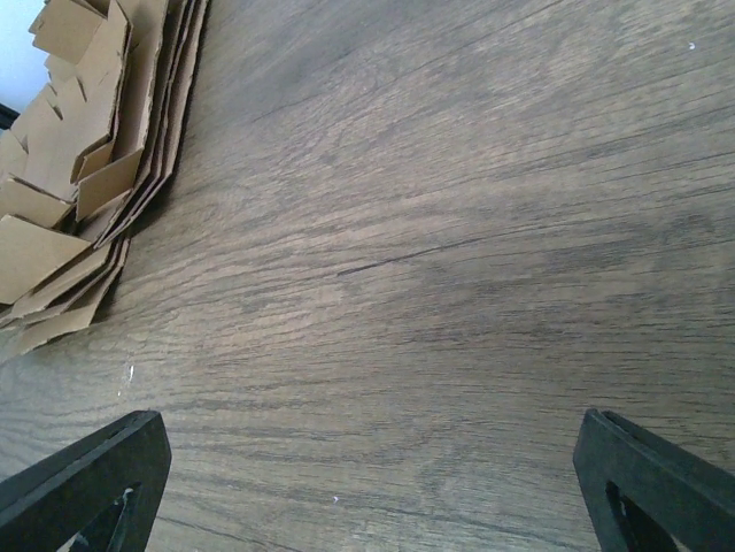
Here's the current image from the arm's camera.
**Question:** Left/right offset of the cardboard at x=35, y=252 with respect to the end effector? Report lengths in cm. Positive means right.
**Answer:** -28.3

